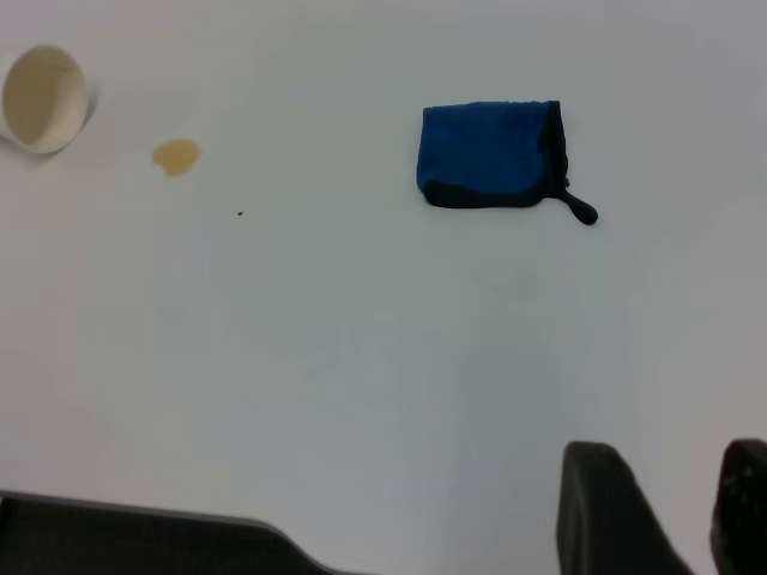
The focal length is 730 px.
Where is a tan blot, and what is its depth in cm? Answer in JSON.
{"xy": [176, 156], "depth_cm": 63.8}
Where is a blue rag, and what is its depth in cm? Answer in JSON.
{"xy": [491, 155], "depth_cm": 62.0}
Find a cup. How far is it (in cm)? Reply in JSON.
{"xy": [43, 96], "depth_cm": 61.7}
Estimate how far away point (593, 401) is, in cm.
50.6
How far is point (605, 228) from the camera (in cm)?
58.8
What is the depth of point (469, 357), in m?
0.527
